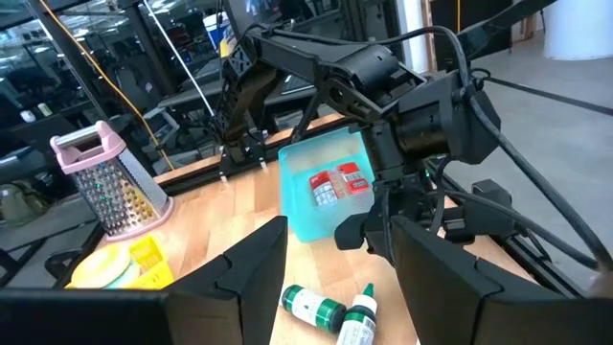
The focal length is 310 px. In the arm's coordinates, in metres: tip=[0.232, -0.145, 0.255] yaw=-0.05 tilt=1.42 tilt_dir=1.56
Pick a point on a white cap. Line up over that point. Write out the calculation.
White cap: at (362, 300)
Where the gripper would land: below the image
Gap right in the image ≈ -0.010 m
Gap up in the image ≈ 0.157 m
Image right, in the arm's axes = (cos(yaw), sin(yaw)) = (cos(-0.05), sin(-0.05)) = (0.999, -0.050)
Image up, in the arm's axes = (-sin(yaw), cos(yaw)) = (0.050, 0.999)
Move = gap right × image right + gap up × image up = -0.010 × (0.999, -0.050) + 0.157 × (0.050, 0.999) = (-0.002, 0.157) m
Target = tip + move = (0.232, -0.145) + (-0.002, 0.157) = (0.230, 0.012) m
Length of the move = √((-0.002)² + 0.157²) = 0.157 m
Lined up to begin with (within 0.02 m)? 0.157 ≥ 0.02, so no
